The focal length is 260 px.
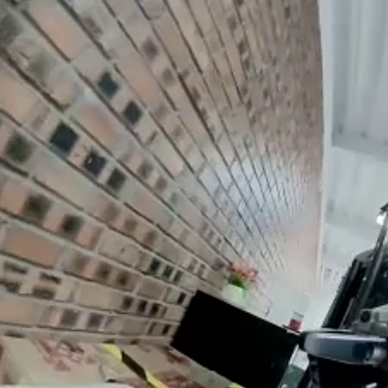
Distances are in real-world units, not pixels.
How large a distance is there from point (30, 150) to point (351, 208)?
3.784m

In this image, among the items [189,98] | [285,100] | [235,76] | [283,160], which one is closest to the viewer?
[189,98]

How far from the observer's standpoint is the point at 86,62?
0.434 m

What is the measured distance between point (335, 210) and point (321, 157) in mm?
1862

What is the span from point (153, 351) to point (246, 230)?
2.198 feet

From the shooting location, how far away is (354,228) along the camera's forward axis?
3.375 metres

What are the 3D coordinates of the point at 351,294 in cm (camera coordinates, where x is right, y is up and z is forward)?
(70.3, -42.1, 96.2)

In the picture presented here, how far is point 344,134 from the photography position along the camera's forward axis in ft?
7.587

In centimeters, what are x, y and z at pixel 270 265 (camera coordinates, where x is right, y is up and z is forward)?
(52.2, -47.6, 167.2)

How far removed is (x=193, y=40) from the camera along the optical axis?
612 millimetres

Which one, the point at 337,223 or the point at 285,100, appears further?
the point at 337,223

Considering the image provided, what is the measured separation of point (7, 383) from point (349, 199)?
371.3cm

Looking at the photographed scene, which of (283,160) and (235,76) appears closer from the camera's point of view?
(235,76)

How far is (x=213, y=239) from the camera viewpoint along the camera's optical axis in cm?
92.5

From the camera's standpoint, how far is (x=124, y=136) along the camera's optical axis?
1.750 feet

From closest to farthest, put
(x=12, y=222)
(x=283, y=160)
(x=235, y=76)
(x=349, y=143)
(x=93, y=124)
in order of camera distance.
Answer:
(x=12, y=222)
(x=93, y=124)
(x=235, y=76)
(x=283, y=160)
(x=349, y=143)

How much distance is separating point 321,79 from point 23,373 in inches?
72.93

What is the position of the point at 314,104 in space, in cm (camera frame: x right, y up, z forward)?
(70.3, 57.6, 149.7)

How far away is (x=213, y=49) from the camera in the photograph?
676 mm

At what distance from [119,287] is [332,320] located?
0.920 meters

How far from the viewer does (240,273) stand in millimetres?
1020

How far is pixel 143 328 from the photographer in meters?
0.699

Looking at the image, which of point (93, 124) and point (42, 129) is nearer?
point (42, 129)
